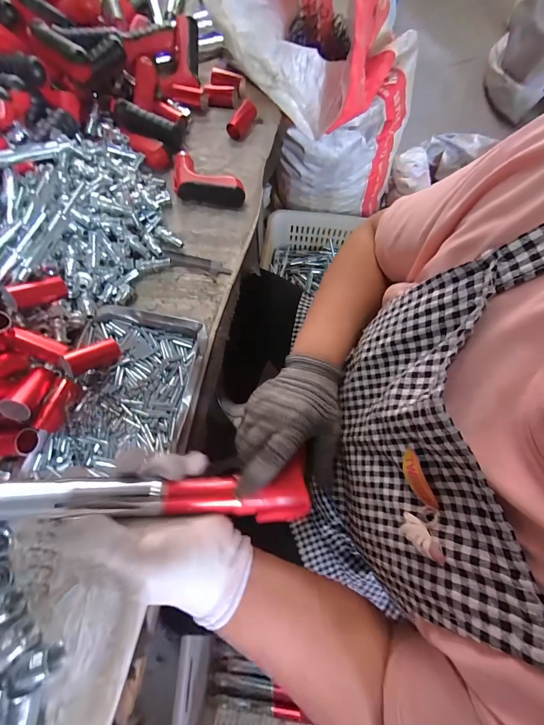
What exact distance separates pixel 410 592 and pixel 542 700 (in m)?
0.084

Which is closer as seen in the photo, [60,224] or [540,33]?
[60,224]

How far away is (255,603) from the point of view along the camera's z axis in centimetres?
22.5

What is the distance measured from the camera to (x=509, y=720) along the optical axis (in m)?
0.149

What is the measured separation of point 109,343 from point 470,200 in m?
0.403

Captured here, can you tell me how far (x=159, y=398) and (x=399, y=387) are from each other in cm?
29.2

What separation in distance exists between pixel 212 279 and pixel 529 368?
0.393 m

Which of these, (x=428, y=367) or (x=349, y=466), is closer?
(x=428, y=367)

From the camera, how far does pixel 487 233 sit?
200 mm

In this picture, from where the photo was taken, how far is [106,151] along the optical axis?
0.484 meters

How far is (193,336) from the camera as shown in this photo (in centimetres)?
41.2

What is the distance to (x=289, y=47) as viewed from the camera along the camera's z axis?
20.10 inches

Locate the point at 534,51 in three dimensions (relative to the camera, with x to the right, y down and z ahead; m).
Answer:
(1.125, -1.333, 1.296)

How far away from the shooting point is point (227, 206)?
0.505 meters

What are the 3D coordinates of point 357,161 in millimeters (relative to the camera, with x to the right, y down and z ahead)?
(215, -508, 763)

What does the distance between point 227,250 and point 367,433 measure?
0.353 metres

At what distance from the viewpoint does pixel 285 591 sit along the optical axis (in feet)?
0.797

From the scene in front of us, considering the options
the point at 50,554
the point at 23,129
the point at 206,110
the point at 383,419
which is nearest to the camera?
the point at 383,419

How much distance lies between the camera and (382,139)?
72.7 centimetres

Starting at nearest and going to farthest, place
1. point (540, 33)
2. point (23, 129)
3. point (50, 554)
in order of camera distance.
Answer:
point (50, 554) < point (23, 129) < point (540, 33)

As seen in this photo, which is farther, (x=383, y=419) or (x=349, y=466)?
(x=349, y=466)

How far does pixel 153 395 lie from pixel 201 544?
0.742 feet

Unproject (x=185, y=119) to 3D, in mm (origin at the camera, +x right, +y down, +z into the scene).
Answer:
(-159, -444, 552)
